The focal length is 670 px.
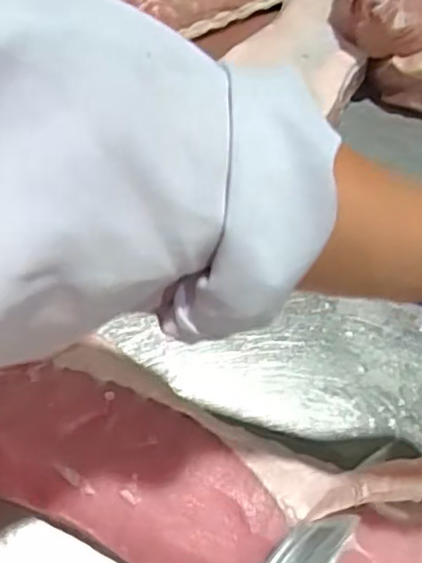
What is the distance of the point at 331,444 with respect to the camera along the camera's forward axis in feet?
1.774

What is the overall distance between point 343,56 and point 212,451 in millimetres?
425

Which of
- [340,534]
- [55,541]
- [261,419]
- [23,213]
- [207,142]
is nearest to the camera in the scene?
[23,213]

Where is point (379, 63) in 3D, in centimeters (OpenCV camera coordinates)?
(17.8, -23.1, 70.7)

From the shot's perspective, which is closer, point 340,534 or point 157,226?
point 157,226

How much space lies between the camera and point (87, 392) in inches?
19.21

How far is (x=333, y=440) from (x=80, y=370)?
0.209 metres

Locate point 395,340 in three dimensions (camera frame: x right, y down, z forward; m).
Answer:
(0.159, 0.050, 0.588)

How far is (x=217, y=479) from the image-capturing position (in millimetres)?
461

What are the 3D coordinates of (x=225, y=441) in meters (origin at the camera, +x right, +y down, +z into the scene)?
(0.010, 0.113, 0.480)

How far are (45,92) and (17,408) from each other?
31.6 cm

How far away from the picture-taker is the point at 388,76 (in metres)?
0.710

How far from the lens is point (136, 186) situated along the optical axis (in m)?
0.237

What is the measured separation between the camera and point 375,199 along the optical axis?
27.9 cm

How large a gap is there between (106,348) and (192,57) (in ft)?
1.055

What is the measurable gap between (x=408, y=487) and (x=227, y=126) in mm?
263

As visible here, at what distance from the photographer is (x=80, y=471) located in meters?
0.463

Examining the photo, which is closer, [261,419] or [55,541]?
[261,419]

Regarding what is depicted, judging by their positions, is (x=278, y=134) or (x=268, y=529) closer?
(x=278, y=134)

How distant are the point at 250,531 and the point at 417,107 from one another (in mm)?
485

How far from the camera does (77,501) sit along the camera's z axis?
461 millimetres

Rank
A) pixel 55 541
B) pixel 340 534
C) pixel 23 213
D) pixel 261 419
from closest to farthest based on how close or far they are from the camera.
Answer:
1. pixel 23 213
2. pixel 340 534
3. pixel 261 419
4. pixel 55 541

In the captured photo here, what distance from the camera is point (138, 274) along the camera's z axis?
0.830 feet
